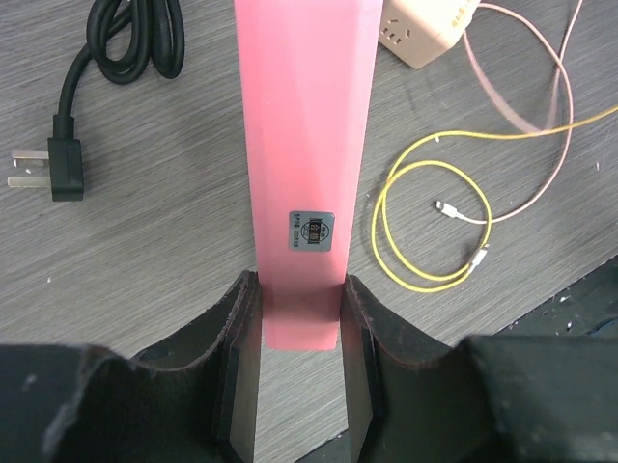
| deeper of the spot at pixel [379, 76] and the spot at pixel [91, 147] | The spot at pixel [379, 76]. |
| viewer distance to the spot at pixel [133, 247] | 0.264 m. |
| the spot at pixel [207, 431]/the spot at pixel [172, 303] farther from lens | The spot at pixel [172, 303]. |
| greater camera distance (the spot at pixel [55, 23], the spot at pixel [335, 287]) | The spot at pixel [55, 23]. |
| distance from the spot at pixel [172, 303] to the spot at pixel [335, 287] | 0.182 m. |
